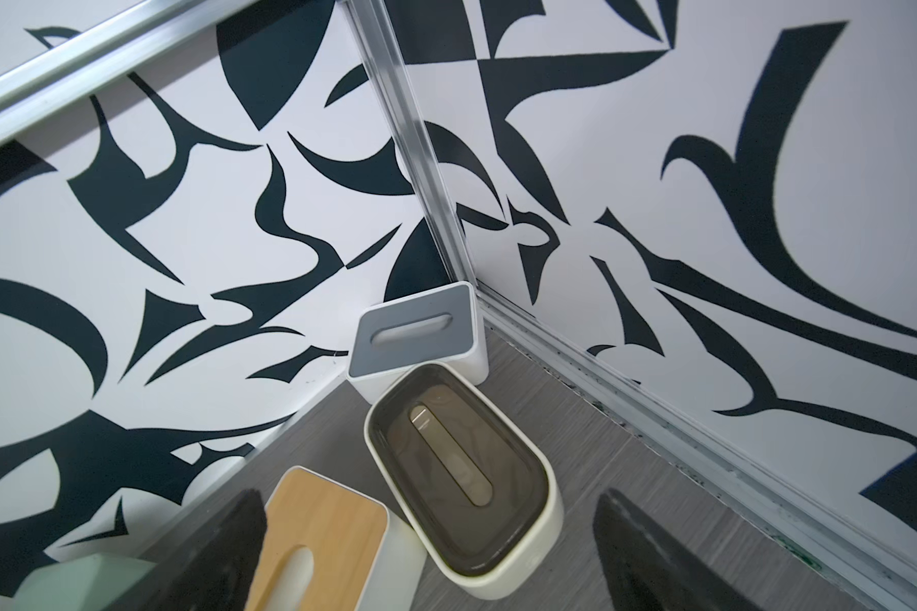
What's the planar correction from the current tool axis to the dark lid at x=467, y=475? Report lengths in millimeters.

The gripper should go 27 millimeters right and 164 millimeters down.

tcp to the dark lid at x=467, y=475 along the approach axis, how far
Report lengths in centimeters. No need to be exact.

Still 14 centimeters.

